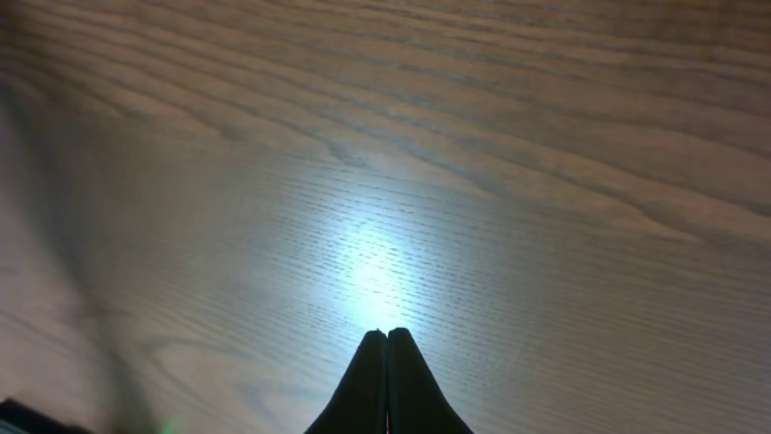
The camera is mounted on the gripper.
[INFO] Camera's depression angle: 65 degrees
